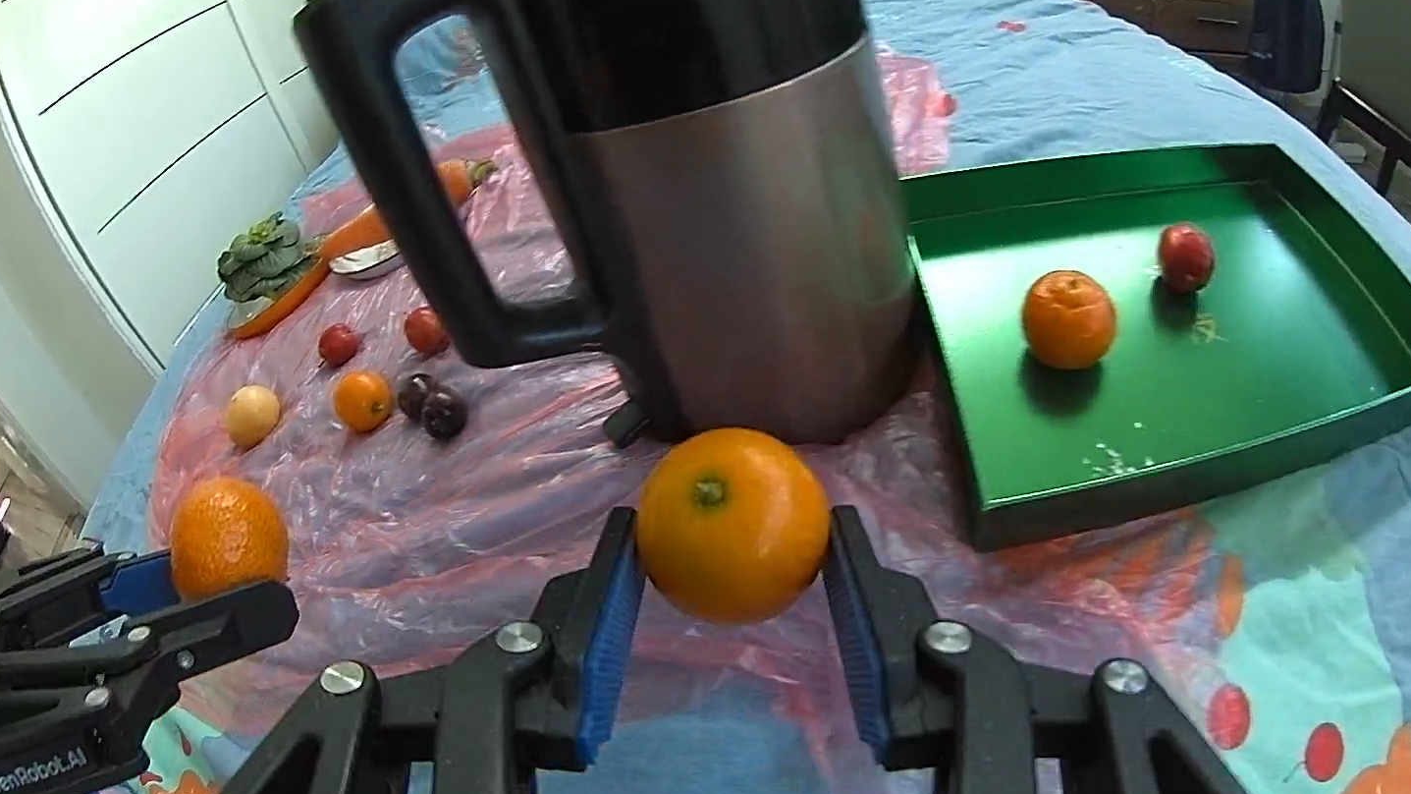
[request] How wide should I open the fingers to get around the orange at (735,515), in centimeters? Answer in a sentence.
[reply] The width of the orange at (735,515) is 3 centimeters.
